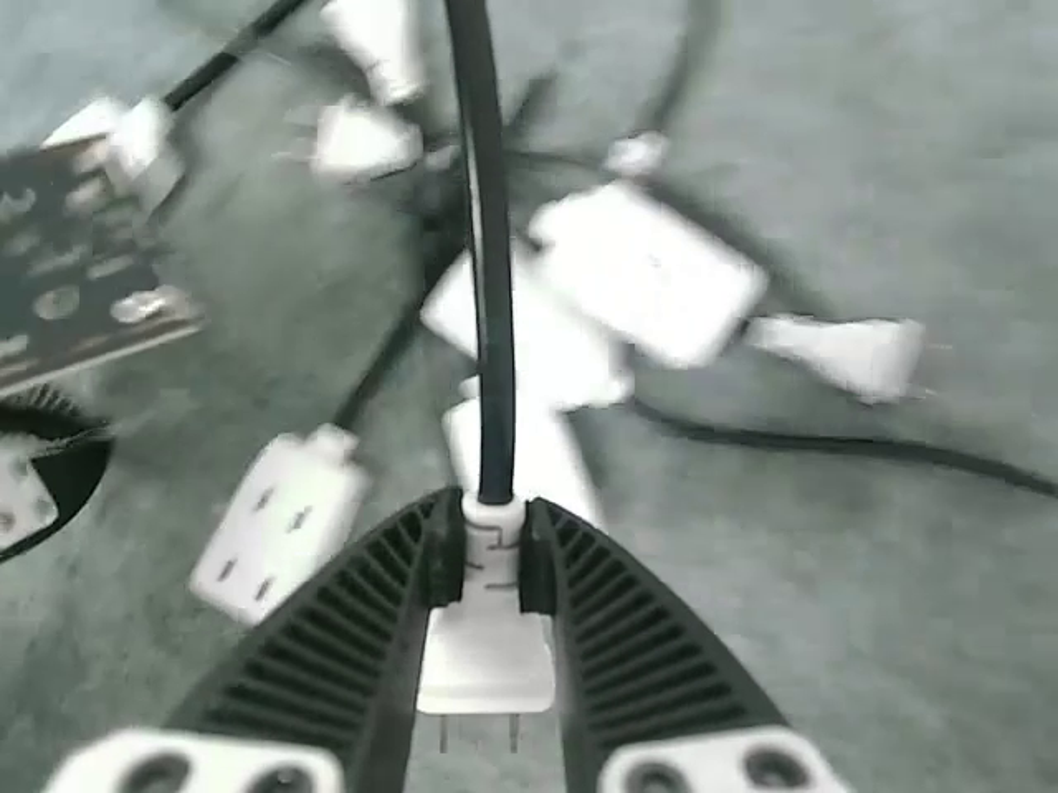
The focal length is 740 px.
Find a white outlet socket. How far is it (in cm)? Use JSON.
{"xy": [280, 519], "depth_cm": 20.7}
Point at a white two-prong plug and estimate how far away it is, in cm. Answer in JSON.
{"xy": [481, 653], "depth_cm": 13.0}
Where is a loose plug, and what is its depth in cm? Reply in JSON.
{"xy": [843, 346], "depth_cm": 21.3}
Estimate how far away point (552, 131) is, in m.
0.23
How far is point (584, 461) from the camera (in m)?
0.22
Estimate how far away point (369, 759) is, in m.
0.08
